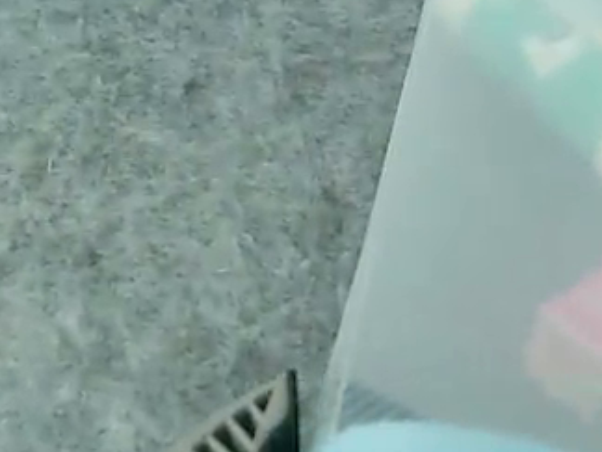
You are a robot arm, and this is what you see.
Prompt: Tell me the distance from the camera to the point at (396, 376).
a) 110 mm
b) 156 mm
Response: b)

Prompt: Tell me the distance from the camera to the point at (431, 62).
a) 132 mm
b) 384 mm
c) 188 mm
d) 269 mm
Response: c)

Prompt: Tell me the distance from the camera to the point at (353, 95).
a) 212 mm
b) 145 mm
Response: a)

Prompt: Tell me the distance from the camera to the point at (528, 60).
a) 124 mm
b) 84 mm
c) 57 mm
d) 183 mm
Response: d)

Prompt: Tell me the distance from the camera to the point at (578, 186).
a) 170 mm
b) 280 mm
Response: a)

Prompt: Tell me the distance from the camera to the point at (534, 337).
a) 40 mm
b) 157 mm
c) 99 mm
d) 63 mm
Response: b)

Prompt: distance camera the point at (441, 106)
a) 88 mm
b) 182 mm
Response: b)

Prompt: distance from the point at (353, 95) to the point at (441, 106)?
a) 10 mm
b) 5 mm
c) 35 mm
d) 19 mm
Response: c)

